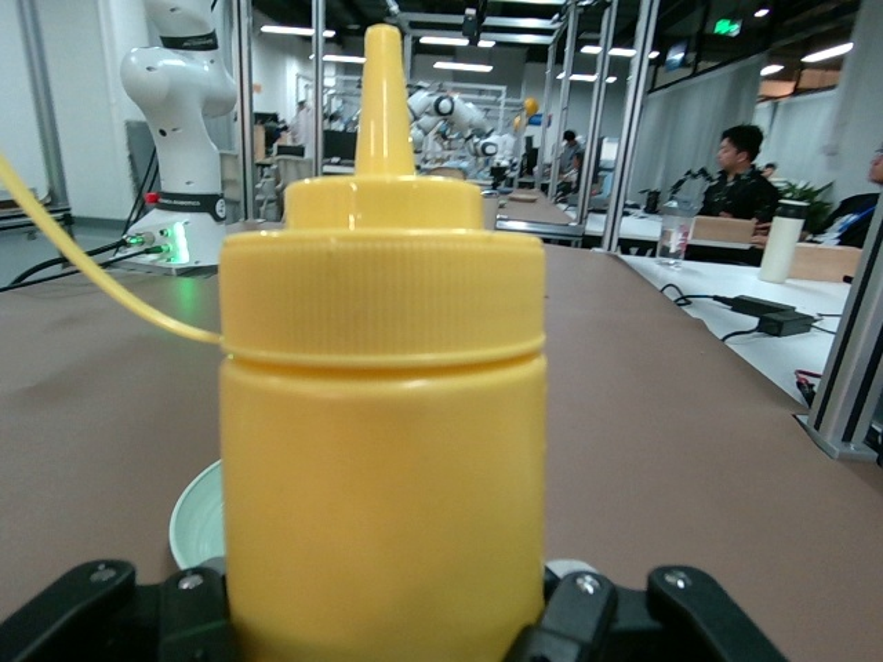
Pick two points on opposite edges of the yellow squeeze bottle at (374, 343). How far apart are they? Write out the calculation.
Real size ≈ 5.5 cm
Endpoints: (221, 343), (544, 343)
Size in pixels = 544 - 221 = 323 px
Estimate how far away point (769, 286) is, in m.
1.379
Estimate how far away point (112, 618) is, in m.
0.098
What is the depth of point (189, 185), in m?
1.017
